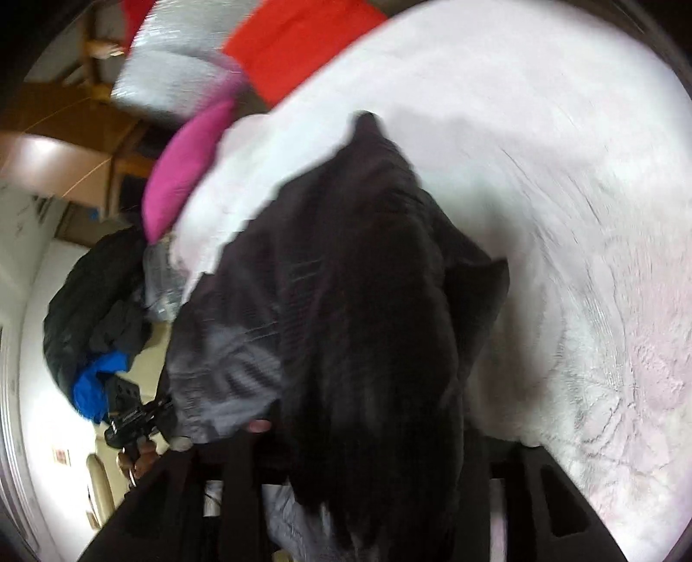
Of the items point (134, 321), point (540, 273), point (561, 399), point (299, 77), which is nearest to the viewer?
point (561, 399)

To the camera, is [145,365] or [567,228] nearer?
[567,228]

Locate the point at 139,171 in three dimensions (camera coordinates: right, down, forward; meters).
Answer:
(-0.801, -0.509, 0.698)

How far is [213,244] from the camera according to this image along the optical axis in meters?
0.519

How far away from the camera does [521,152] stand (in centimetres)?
14.1

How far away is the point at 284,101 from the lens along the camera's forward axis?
19.50 inches

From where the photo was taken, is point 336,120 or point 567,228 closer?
point 567,228

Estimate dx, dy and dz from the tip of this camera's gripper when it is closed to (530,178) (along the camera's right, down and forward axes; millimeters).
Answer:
(125, -124, 10)

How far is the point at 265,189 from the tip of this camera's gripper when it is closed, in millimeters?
369

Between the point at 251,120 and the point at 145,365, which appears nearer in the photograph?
the point at 251,120

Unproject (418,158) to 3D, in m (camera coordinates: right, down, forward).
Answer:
(0.062, -0.128, 0.205)

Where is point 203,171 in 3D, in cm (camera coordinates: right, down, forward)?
(-34.8, -32.0, 52.1)

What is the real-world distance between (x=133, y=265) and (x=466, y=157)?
962 millimetres

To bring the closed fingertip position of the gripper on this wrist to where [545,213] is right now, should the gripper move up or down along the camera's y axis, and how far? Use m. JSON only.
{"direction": "up", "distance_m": 0.094}

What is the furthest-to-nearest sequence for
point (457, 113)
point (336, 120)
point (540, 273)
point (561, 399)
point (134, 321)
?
point (134, 321)
point (336, 120)
point (457, 113)
point (540, 273)
point (561, 399)

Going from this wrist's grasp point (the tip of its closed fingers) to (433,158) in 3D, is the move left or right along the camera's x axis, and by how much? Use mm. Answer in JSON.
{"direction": "right", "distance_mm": 71}

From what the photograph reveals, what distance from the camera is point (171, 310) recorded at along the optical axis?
2.376 feet

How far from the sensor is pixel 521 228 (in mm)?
145

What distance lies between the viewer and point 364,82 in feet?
0.949

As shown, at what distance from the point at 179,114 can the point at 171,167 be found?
441mm

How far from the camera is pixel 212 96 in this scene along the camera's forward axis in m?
0.655

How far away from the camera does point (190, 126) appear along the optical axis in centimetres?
55.4

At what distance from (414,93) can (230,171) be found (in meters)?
0.439

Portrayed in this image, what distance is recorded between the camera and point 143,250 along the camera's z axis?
2.332ft

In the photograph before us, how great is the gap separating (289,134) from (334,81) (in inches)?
5.12

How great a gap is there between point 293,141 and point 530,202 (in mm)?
374

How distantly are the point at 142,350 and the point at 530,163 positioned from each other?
1049mm
